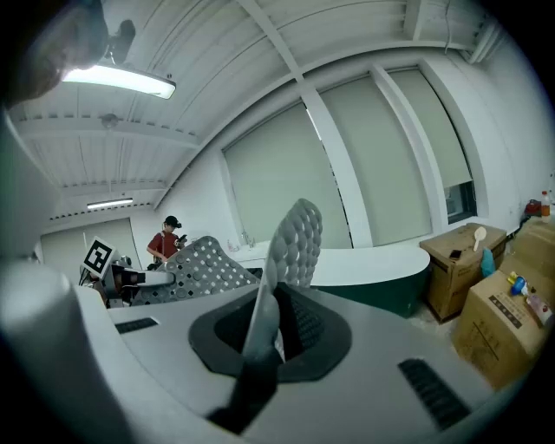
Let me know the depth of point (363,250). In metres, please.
1.16 m

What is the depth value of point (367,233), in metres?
1.22 m

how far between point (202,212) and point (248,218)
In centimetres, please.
105 cm

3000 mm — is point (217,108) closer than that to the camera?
yes

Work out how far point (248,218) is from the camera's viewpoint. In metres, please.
2.03 m

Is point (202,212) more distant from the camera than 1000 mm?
yes

